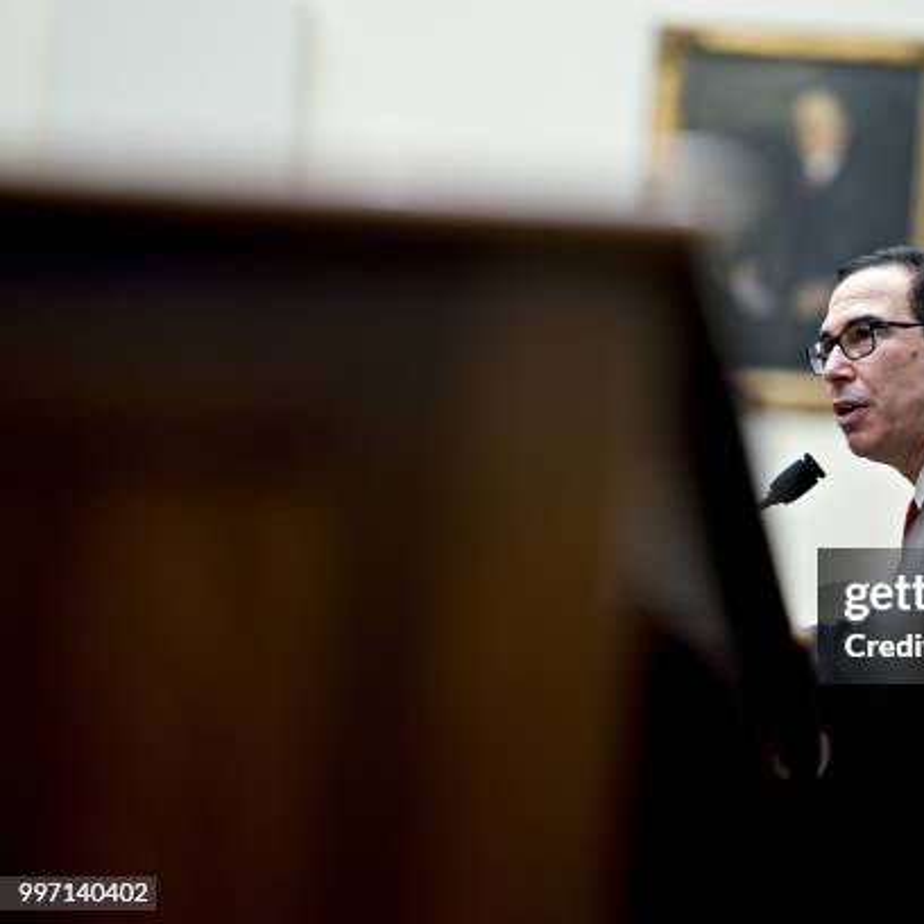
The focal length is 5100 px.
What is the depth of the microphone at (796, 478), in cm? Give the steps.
Opposite edges: (760, 509), (819, 462)
True span parallel to the image plane ~ 7.2 cm
Span in the image = sqrt((819 - 760)**2 + (509 - 462)**2) = 75 px
Depth = focal length * true span / span in the image = 5100 * 7.2 / 75 = 489.6 cm
